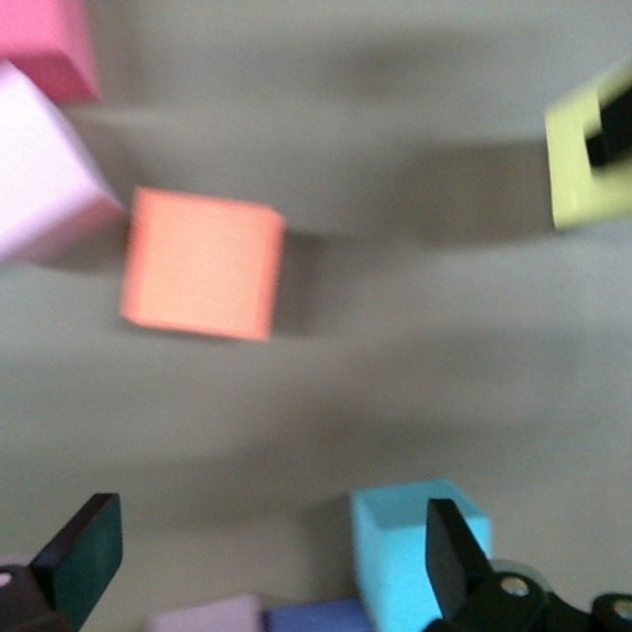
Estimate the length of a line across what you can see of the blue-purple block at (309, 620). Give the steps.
Actual size ≈ 6.1 cm
Edge pixels: (263, 620), (368, 620)
Size in pixels = 368 - 263 = 105 px
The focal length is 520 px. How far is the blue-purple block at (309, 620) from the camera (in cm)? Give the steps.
Distance = focal length * actual size / size in pixels = 520 * 6.1 / 105 = 30.2 cm
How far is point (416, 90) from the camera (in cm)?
30.3
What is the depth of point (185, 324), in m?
0.238
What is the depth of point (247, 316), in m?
0.241
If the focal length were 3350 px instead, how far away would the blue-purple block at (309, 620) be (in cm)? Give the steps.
Distance = focal length * actual size / size in pixels = 3350 * 6.1 / 105 = 194.6 cm
